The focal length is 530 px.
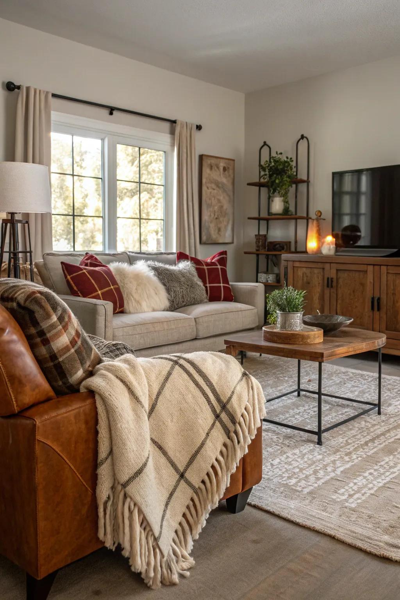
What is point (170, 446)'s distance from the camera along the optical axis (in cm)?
153

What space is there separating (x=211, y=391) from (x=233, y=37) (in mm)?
3815

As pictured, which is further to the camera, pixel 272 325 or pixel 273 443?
pixel 272 325

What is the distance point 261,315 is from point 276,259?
1620 mm

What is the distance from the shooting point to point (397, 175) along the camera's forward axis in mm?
4676

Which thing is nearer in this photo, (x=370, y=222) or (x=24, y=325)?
(x=24, y=325)

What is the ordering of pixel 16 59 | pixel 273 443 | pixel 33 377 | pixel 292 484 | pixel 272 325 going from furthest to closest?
pixel 16 59 > pixel 272 325 > pixel 273 443 > pixel 292 484 > pixel 33 377

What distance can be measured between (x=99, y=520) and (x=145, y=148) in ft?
14.7

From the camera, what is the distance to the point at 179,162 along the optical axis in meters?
5.49

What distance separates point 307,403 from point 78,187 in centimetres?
295

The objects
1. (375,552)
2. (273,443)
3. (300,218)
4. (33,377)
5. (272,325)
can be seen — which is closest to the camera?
(33,377)

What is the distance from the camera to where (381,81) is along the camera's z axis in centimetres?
501

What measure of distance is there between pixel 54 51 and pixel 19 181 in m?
1.72

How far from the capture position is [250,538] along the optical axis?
1704 mm

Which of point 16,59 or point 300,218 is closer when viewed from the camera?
point 16,59

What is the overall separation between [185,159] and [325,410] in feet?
11.1

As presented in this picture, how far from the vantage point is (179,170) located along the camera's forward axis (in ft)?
18.0

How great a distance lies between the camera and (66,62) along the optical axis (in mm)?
4547

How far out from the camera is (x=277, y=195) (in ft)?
19.2

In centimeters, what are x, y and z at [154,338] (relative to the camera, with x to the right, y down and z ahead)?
(-31, 26, 362)

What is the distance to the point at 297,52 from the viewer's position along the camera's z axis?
485 cm

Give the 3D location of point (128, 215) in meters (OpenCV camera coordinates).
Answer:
(-0.71, -0.84, 5.27)

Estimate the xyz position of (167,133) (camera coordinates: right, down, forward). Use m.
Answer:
(-0.33, -1.71, 5.46)
